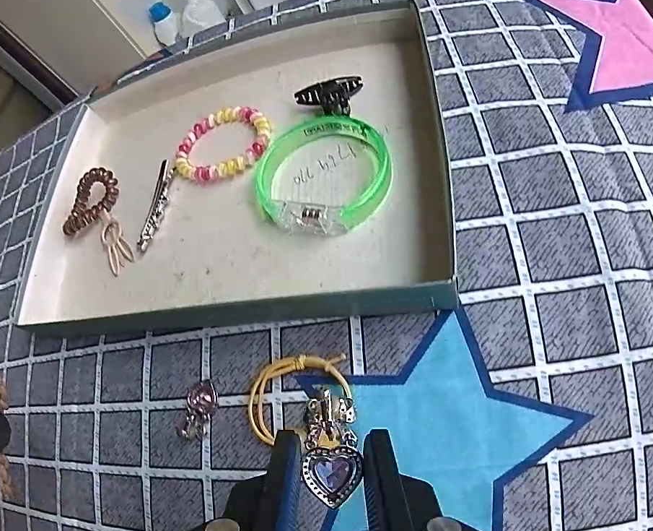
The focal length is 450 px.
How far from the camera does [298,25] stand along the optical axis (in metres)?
0.288

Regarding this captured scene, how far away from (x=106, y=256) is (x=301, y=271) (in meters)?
0.156

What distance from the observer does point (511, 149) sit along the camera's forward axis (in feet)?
0.757

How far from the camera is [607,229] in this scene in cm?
19.3

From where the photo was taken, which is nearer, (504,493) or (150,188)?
(504,493)

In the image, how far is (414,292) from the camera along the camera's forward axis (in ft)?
0.604

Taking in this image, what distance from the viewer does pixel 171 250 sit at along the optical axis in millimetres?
271

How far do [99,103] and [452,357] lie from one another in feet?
1.161

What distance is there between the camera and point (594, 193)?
203mm

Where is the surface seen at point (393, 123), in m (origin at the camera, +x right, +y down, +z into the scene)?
(0.040, -0.086, 0.257)

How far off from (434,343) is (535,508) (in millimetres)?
91

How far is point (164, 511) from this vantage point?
207 mm

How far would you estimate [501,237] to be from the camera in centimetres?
21.3

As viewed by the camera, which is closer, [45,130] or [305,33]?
[305,33]

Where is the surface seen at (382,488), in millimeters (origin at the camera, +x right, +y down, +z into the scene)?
(12, 46, 83)

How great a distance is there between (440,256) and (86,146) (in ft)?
1.030

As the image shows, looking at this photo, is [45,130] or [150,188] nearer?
[150,188]

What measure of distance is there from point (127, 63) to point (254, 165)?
43.28 inches

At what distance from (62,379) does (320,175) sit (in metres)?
0.225

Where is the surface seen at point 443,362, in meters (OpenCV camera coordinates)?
(0.054, 0.044, 0.197)

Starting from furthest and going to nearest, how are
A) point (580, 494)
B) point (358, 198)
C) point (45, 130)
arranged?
point (45, 130)
point (358, 198)
point (580, 494)

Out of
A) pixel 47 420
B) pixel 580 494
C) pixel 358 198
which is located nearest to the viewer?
pixel 580 494

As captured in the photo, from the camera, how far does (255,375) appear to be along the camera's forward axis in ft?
0.734
